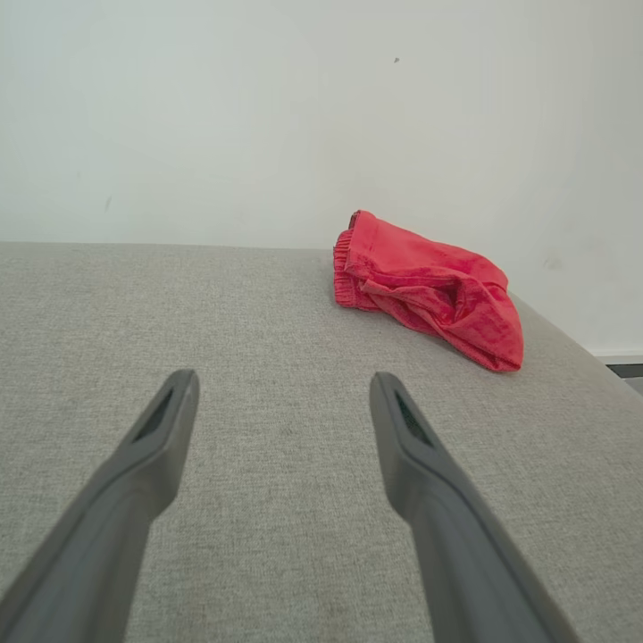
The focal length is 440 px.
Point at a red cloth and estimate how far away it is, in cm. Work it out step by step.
Position in the image: (407, 275)
Edge pixels: (335, 247), (521, 328)
Size in the image = √((521 - 335)² + (328 - 247)²) = 203 px
True size ≈ 15.1 cm
Distance = focal length · true size / size in the image = 440 · 15.1 / 203 = 32.7 cm
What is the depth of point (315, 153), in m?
0.61
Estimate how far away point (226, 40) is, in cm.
52.7
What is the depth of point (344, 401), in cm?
25.6
